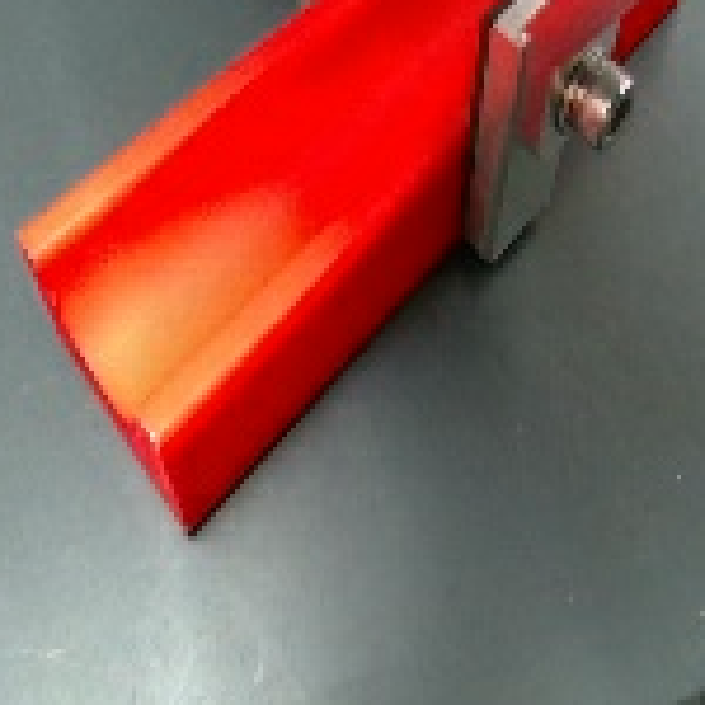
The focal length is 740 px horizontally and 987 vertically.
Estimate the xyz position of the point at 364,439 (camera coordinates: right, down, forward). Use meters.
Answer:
(0.002, 0.011, 0.125)

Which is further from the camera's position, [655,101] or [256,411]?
[655,101]

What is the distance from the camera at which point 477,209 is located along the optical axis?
4.95 inches

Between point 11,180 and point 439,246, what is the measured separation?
0.277 ft

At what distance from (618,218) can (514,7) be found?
0.188 feet

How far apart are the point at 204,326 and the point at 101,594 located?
1.41 inches

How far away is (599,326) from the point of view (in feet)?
0.44

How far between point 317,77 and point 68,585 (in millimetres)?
74

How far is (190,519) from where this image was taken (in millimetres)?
115

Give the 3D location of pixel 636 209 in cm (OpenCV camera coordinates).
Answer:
(5.8, -2.2, 14.7)

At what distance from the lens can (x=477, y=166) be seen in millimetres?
119

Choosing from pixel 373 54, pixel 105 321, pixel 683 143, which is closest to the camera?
pixel 105 321

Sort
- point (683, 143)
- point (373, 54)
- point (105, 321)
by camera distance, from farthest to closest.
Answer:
point (683, 143)
point (373, 54)
point (105, 321)

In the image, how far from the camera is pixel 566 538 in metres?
0.12

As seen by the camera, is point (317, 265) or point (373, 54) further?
point (373, 54)

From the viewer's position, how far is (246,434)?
112mm

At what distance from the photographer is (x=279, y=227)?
0.11m

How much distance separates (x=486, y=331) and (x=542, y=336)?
1.0 cm

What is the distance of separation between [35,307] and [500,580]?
0.09m

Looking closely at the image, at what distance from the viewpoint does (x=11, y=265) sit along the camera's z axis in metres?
0.14

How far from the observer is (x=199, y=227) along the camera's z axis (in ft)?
0.37

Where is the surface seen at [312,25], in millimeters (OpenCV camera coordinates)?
(-7, -44, 128)

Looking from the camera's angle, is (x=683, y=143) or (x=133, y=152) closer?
(x=133, y=152)
